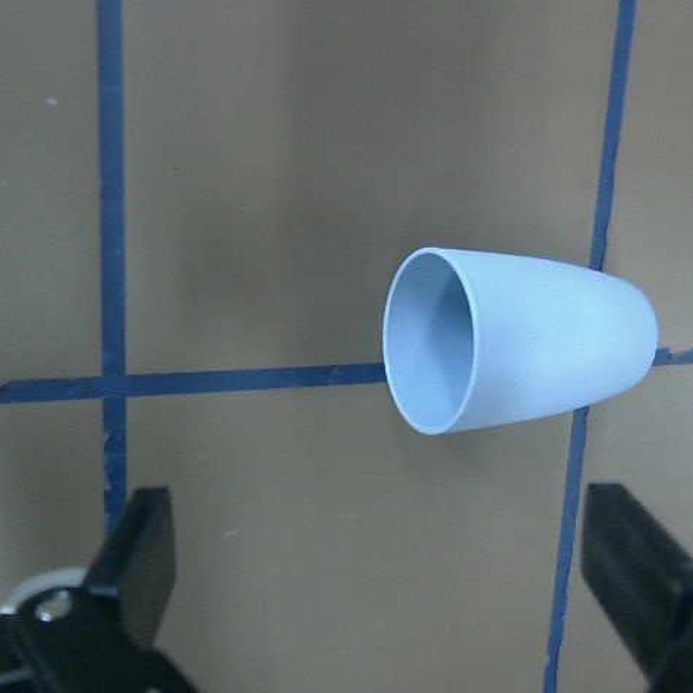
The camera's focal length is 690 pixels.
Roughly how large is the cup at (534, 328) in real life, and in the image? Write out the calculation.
Physical size ≈ 11.9 cm
Opposite edges: (383, 346), (654, 315)
Size in the image = √((654 - 383)² + (346 - 315)²) = 273 px
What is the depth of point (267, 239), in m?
0.300
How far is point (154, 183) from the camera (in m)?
0.283
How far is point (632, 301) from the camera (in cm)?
29.8
